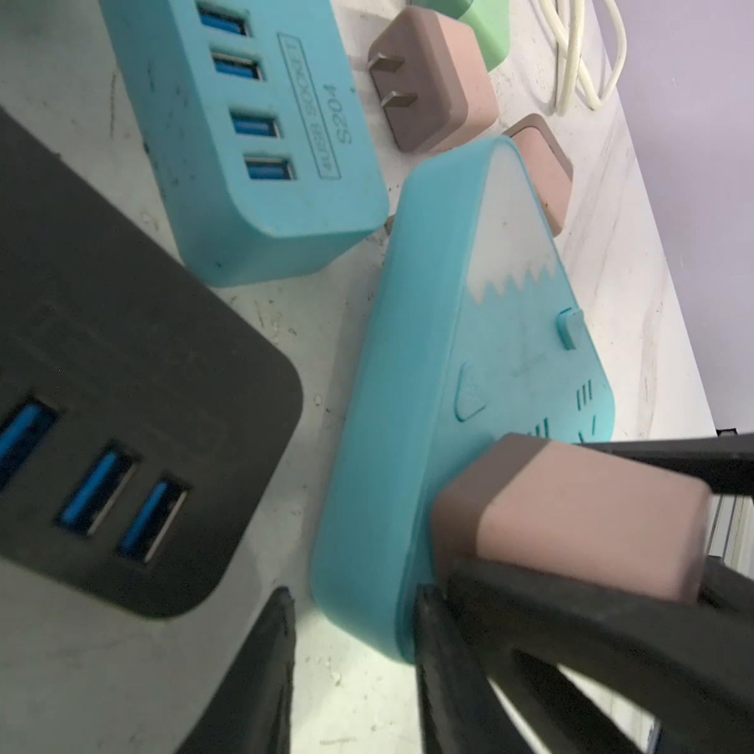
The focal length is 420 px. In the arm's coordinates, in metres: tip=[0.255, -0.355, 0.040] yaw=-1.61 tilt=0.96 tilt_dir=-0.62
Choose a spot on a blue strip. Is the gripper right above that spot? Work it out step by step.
Blue strip: pixel (31, 412)
Where the gripper would land: (355, 616)
Error right in the image ~ -0.063 m
Error up in the image ~ 0.035 m
Image right, in the arm's axes = (cos(yaw), sin(yaw)) = (cos(-1.61), sin(-1.61)) = (-0.039, -0.999)
Image up, in the arm's axes = (-sin(yaw), cos(yaw)) = (0.999, -0.039)
Move = error right * image right + error up * image up = -0.063 * (-0.039, -0.999) + 0.035 * (0.999, -0.039) = (0.037, 0.062) m
New position = tip + move = (0.255, -0.355) + (0.037, 0.062) = (0.292, -0.293) m
Distance to move = sqrt(0.037**2 + 0.062**2) = 0.072 m
Lined up (within 0.02 m)? 0.072 >= 0.02, so no
